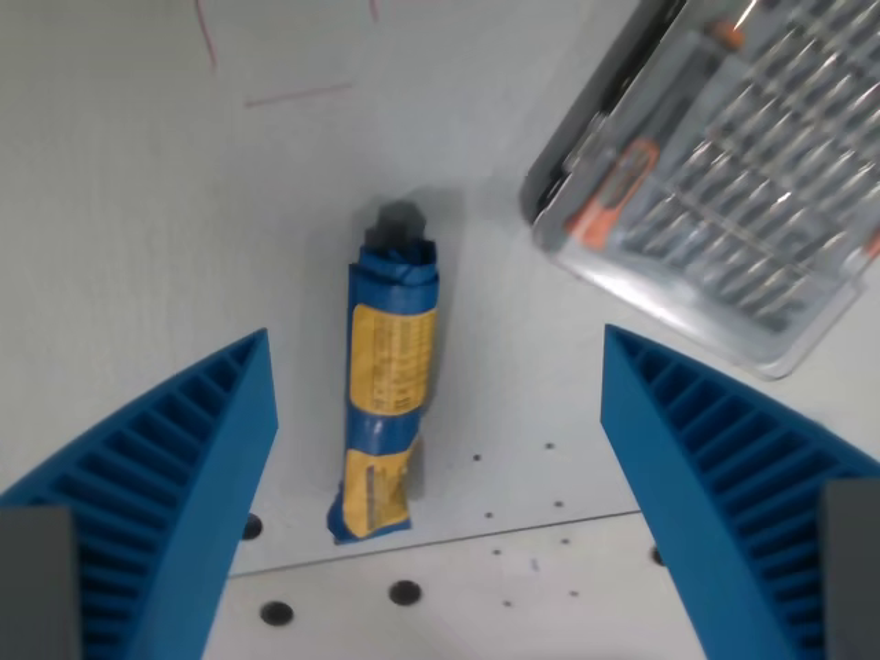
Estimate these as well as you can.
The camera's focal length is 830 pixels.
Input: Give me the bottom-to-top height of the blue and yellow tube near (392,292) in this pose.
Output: 3.5 cm.
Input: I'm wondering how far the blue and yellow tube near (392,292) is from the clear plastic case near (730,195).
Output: 14.0 cm.
